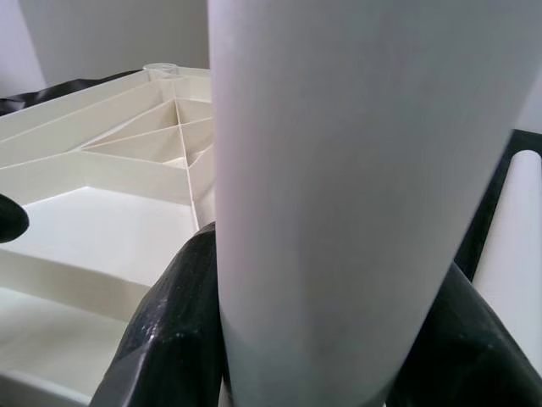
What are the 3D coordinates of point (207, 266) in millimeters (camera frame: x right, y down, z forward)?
(-12, 13, 65)

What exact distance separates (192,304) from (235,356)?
1.3 cm

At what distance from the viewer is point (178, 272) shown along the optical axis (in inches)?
2.50

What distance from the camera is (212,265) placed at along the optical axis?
65mm

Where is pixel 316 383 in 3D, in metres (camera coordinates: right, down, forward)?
(0.007, 0.030, 0.056)

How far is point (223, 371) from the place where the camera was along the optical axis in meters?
0.064

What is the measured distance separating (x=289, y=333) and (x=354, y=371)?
13 millimetres

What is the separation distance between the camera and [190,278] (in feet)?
0.203

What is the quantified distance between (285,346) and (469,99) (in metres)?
0.045

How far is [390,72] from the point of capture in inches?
1.72

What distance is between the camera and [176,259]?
6.9 cm

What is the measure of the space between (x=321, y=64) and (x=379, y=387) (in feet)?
0.175

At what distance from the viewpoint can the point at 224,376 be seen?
65 millimetres

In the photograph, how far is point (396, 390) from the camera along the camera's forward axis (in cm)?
6.1

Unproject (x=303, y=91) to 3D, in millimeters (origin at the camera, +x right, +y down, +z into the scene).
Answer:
(4, -15, 47)

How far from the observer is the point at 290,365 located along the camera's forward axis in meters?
0.056
